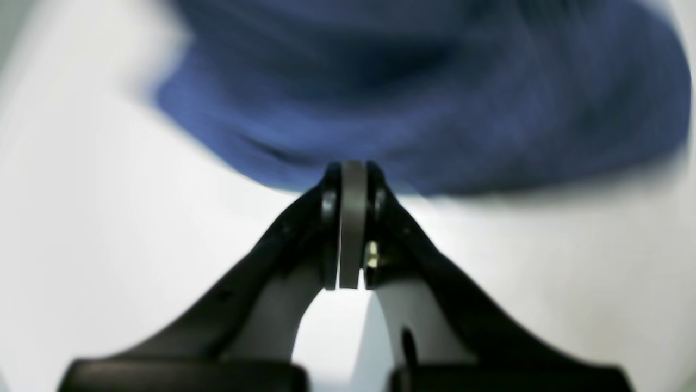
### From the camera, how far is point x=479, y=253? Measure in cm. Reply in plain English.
Maybe 20.6 centimeters.

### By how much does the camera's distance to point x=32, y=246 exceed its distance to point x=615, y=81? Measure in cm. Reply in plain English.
Around 10.8 centimeters deeper.

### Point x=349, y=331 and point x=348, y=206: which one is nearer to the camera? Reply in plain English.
Should be point x=348, y=206.

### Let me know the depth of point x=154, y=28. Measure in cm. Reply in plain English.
29.5 centimeters from the camera.

